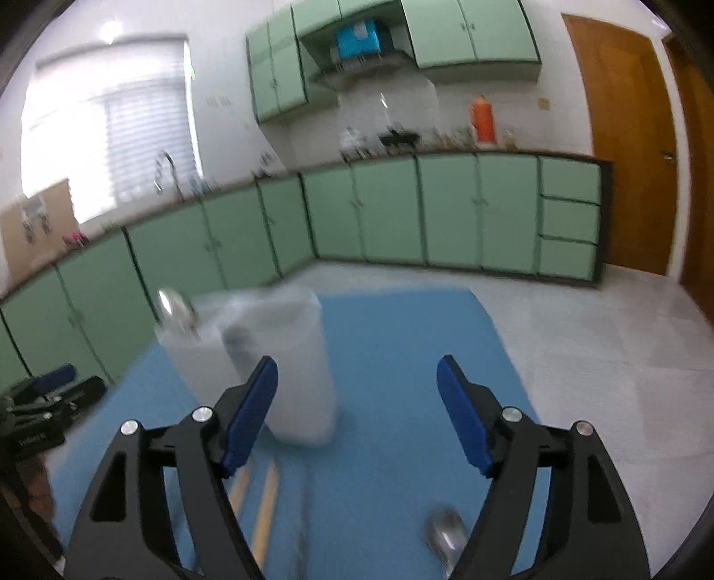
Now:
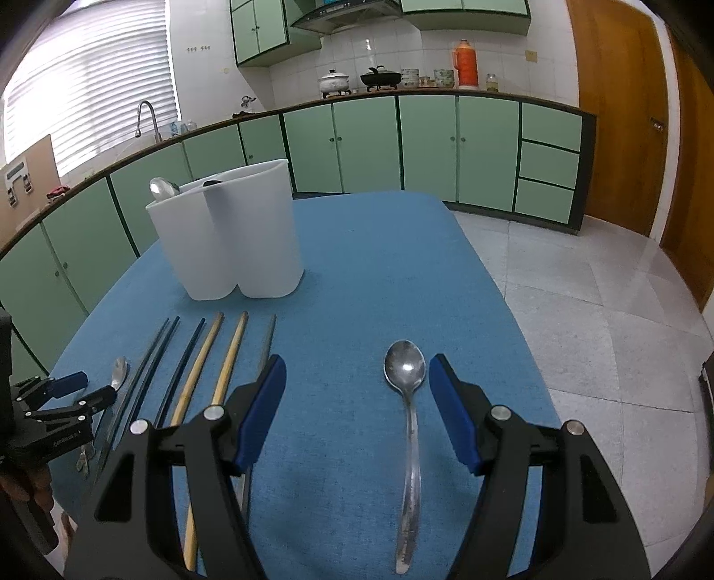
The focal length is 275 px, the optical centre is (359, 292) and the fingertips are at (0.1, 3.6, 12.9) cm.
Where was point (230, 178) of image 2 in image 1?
[251, 319]
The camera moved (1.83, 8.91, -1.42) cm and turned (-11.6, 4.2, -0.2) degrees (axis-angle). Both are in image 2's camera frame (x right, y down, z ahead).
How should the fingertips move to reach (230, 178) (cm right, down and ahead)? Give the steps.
Same point in image 1: (251, 319)
Lens distortion: too large to triangulate
Estimated depth ≈ 23.5 cm
Right of the camera ≈ -12.9 cm
Down from the camera ≈ -11.4 cm
From the fingertips = (right, down, depth) − fingertips = (-12.9, -11.4, 23.5) − (0.1, 3.6, 12.9) = (-13.0, -15.0, 10.6) cm
Would closing now pinch that exact spot? no
